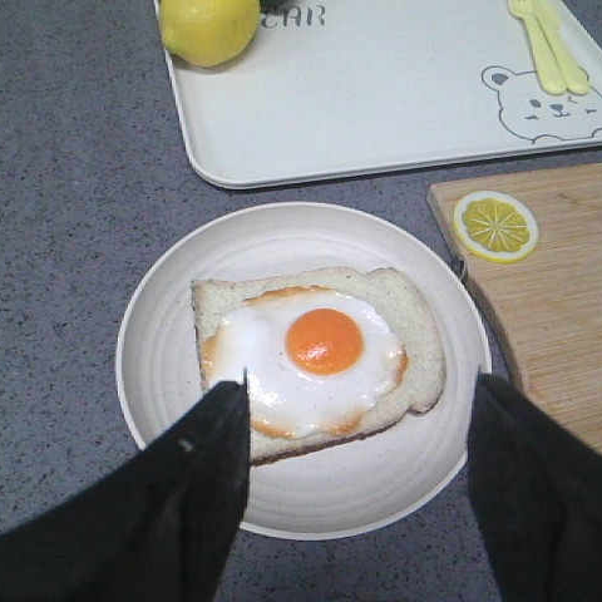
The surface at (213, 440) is 227 mm above the work surface.
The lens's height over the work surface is 318 mm.
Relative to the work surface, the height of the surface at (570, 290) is 15 mm.
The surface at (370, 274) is 19 mm above the work surface.
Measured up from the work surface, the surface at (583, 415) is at 15 mm.
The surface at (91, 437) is 0 mm above the work surface.
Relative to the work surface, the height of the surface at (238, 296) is 23 mm.
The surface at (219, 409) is 222 mm above the work surface.
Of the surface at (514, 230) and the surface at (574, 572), the surface at (514, 230) is lower.
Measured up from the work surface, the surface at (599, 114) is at 0 mm.
